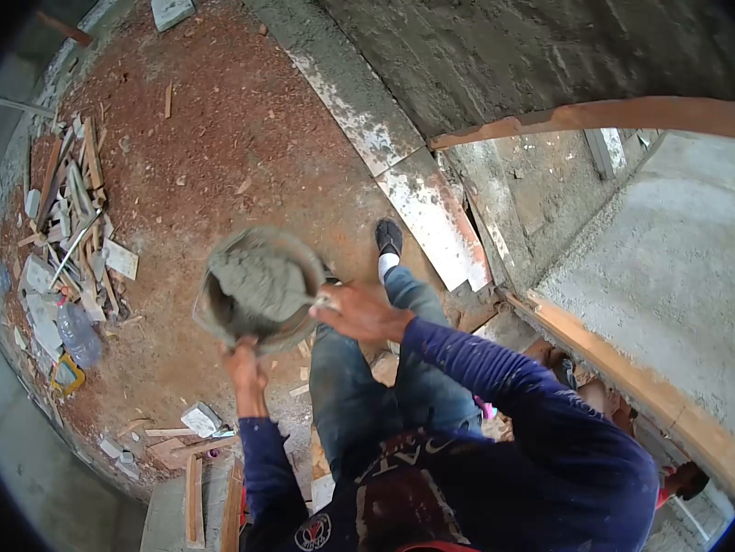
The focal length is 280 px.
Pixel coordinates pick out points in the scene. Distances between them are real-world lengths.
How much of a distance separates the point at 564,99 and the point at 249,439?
78.0 centimetres

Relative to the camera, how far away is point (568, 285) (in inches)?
44.21

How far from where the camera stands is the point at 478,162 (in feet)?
3.713

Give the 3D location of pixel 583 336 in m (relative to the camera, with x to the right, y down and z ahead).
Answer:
(0.811, 0.234, 0.818)

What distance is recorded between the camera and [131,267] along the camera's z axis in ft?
3.439

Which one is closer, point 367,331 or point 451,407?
point 367,331

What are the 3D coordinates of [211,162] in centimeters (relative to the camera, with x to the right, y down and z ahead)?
(-65.3, -46.5, 97.0)

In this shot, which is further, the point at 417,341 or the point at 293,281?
the point at 293,281

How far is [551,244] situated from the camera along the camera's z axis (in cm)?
133.8

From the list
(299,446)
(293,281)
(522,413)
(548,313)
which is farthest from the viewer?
(299,446)

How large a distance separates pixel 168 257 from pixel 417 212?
1.171 meters

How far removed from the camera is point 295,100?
938mm

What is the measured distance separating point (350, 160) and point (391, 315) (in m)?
0.830

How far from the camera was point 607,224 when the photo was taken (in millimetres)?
1195

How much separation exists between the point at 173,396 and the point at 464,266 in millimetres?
1894

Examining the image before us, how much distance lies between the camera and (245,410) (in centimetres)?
39.5

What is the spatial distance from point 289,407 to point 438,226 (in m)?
1.252

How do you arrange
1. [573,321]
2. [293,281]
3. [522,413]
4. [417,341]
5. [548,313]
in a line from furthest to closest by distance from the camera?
[548,313]
[573,321]
[293,281]
[417,341]
[522,413]

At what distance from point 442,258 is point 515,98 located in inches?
34.92

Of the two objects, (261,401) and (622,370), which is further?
(622,370)

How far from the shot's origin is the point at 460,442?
27.1 cm

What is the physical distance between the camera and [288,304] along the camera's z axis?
0.450 metres

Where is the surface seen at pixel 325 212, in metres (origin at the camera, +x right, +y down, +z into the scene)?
(-0.173, -0.259, 1.140)
